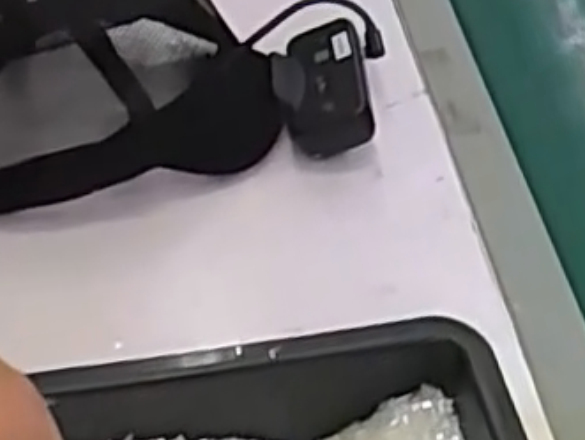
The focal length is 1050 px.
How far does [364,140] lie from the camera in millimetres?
655

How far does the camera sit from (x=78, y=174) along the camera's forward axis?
1.947ft

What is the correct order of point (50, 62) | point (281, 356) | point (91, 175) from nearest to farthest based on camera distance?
point (281, 356) < point (91, 175) < point (50, 62)

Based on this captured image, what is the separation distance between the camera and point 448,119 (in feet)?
2.33

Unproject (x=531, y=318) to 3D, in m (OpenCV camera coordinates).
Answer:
(0.134, 0.056, 0.587)

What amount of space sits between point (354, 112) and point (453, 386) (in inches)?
9.31

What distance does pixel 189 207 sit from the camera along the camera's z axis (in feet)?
2.09

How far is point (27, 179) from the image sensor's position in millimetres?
594

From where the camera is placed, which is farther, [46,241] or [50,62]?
[50,62]

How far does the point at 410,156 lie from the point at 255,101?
4.09 inches

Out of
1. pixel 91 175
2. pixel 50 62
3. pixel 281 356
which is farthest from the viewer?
pixel 50 62

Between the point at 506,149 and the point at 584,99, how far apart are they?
0.10m

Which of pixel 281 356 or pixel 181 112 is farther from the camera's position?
pixel 181 112

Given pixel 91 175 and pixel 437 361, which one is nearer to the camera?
pixel 437 361

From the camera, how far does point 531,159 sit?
67.9 centimetres

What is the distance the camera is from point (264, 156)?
65.0 centimetres

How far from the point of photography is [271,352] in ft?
1.44

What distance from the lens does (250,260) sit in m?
0.62

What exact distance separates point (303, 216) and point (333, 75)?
0.10 metres

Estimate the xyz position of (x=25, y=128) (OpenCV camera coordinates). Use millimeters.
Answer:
(-148, -51, 591)

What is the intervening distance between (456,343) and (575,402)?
14.0cm

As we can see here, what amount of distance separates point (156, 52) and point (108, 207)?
0.488ft

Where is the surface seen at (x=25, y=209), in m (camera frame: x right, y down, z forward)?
(-0.149, -0.006, 0.600)
